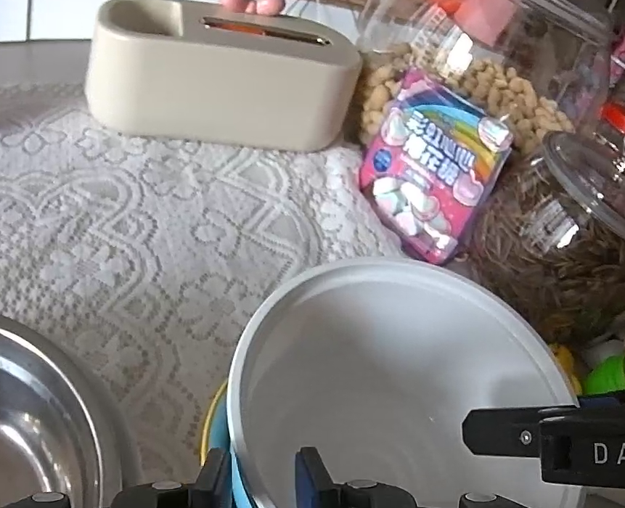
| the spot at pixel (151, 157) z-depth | 45.1 centimeters |
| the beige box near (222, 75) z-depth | 44.0 centimeters |
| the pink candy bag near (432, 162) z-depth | 45.8 centimeters |
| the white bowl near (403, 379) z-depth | 22.2 centimeters |
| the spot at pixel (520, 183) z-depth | 40.2 centimeters |
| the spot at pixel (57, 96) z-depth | 48.5 centimeters |
